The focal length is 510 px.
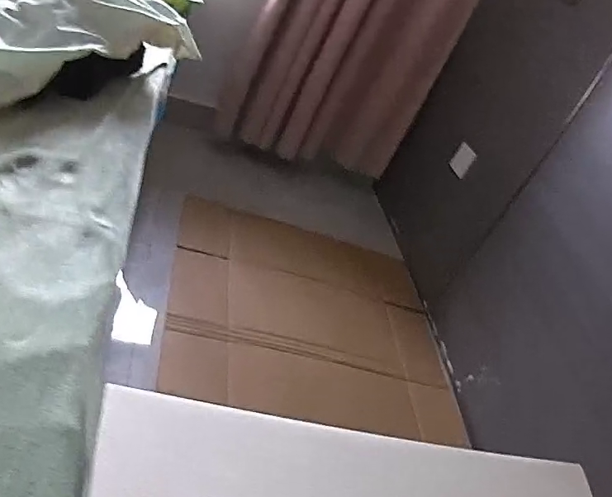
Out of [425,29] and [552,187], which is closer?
[552,187]

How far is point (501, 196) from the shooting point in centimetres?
121.8

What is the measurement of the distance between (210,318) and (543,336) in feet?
2.269

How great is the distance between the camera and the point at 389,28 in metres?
1.493

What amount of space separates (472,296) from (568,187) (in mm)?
376

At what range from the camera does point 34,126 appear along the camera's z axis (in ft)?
1.674

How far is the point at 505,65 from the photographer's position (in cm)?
132.5

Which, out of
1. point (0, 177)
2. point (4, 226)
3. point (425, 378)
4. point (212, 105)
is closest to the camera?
point (4, 226)

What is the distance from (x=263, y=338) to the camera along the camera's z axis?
104.0 cm

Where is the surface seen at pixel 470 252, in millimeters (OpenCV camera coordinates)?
(423, -7, 1278)

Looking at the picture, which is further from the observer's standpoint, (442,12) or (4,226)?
(442,12)

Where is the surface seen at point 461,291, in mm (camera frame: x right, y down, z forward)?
(397, 94, 1263)

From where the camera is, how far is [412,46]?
5.001 feet

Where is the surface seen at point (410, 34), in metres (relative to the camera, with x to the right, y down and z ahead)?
(0.333, -0.701, 1.503)

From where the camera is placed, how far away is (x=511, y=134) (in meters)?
1.239

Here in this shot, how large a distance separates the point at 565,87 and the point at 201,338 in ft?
3.373

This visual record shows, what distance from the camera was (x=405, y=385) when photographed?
1.107 m

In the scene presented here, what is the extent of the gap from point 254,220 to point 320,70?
1.734 feet

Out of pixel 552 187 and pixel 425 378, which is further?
pixel 425 378

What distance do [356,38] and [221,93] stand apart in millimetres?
464

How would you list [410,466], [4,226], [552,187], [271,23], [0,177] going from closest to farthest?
1. [410,466]
2. [4,226]
3. [0,177]
4. [552,187]
5. [271,23]

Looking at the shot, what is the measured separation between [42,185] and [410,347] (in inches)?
38.98

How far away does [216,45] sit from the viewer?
156.4cm
